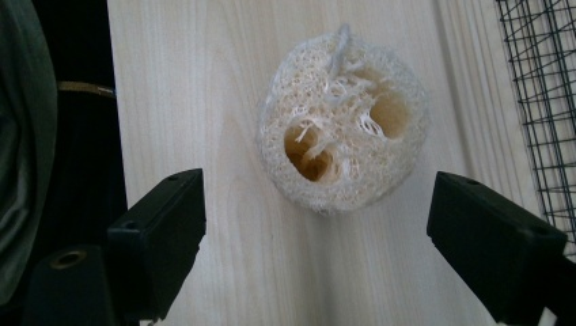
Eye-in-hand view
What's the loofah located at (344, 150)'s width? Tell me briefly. It's about 5.8 centimetres across.
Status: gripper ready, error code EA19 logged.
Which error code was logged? The logged error code is EA19.
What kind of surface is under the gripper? a pale wood-grain surface
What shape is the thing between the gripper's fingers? It is roughly round, with hollow openings in its face.
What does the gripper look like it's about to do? pick up a loofah
